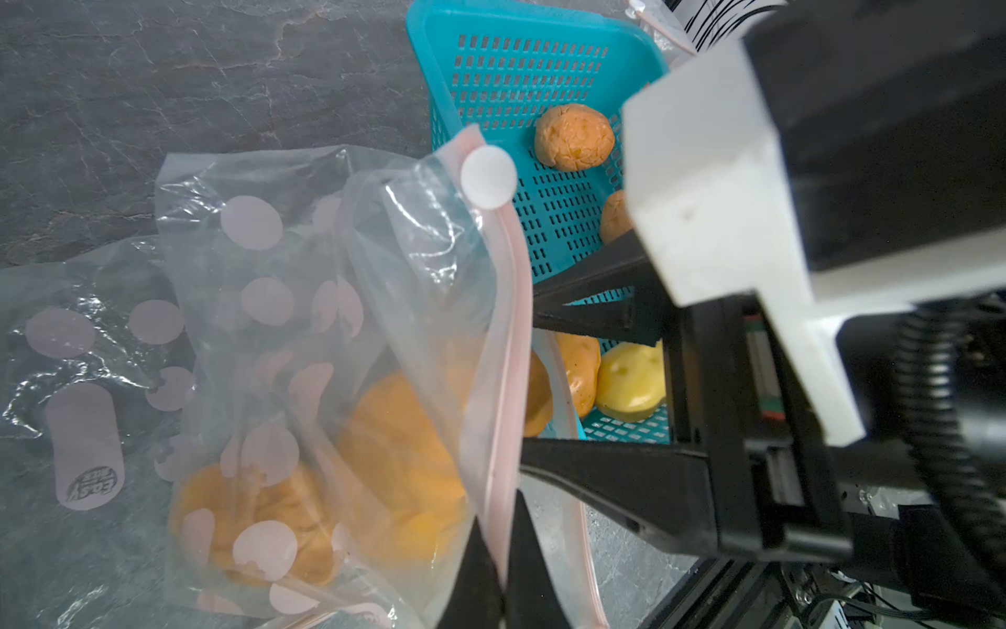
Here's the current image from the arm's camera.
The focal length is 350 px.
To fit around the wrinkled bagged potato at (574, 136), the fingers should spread 8.2 cm.
